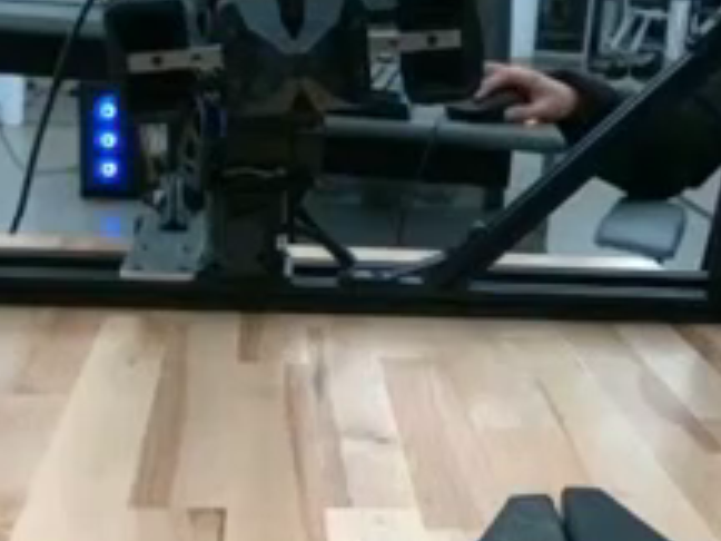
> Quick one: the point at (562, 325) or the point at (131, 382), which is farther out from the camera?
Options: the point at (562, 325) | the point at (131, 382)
the point at (562, 325)
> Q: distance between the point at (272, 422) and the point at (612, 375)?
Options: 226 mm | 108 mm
226 mm
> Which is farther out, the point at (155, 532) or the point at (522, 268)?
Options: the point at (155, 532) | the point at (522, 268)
the point at (522, 268)
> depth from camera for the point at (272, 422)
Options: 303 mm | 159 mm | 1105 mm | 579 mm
579 mm
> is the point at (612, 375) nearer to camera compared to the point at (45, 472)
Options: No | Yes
No
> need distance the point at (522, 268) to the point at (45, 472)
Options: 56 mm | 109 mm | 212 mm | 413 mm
413 mm
